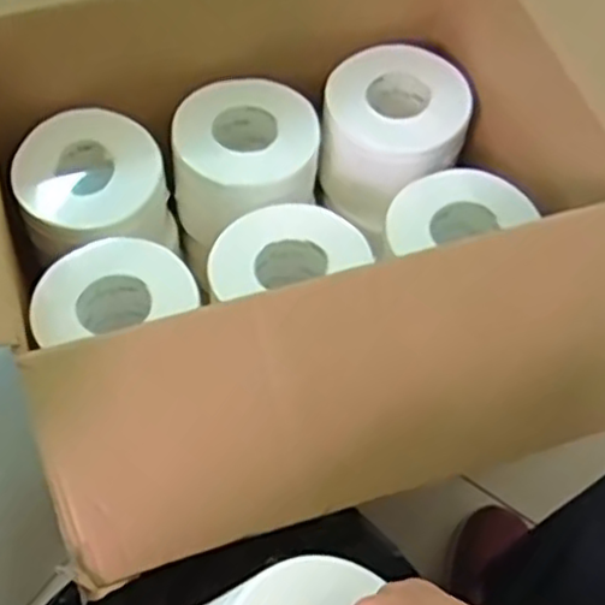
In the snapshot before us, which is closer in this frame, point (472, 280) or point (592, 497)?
point (592, 497)

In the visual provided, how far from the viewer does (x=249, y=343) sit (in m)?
0.528

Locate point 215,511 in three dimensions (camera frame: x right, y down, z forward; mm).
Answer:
(-57, 137, 521)

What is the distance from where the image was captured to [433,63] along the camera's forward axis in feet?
2.608

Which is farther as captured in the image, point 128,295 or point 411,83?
point 411,83

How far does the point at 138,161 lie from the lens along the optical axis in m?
0.723

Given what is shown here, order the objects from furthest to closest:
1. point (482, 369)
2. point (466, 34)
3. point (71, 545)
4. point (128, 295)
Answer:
point (466, 34), point (128, 295), point (482, 369), point (71, 545)

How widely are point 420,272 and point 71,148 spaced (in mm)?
340

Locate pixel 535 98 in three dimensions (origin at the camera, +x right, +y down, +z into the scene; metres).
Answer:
(0.185, -0.161, 0.703)

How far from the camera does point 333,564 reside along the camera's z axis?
0.401 metres

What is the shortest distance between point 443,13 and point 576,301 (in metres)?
0.344

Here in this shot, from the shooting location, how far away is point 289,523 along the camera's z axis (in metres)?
0.531

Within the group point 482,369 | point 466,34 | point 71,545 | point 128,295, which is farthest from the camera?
point 466,34

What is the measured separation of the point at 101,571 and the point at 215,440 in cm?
11.1

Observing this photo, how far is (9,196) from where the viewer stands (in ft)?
2.235

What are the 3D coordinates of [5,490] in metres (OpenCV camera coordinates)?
(-0.269, 0.169, 0.704)

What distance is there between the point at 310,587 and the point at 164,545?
0.510 ft

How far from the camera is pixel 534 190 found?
2.409ft

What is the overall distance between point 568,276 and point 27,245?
43.8 cm

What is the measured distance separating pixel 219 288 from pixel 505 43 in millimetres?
314

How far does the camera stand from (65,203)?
0.673 metres

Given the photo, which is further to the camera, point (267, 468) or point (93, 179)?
point (93, 179)

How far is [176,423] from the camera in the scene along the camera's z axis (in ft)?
1.704
